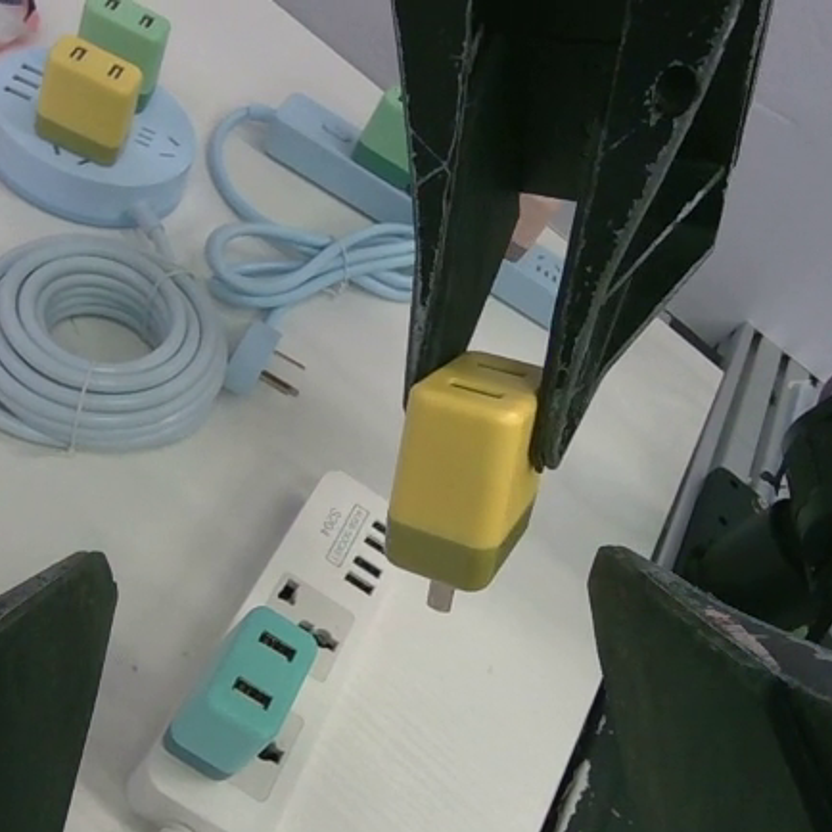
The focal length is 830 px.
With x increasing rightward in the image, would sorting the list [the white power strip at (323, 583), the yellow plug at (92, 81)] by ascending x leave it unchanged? no
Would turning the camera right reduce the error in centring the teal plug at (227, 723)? no
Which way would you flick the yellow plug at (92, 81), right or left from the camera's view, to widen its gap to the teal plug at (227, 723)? left
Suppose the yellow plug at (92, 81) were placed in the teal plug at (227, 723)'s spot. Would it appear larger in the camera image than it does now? yes
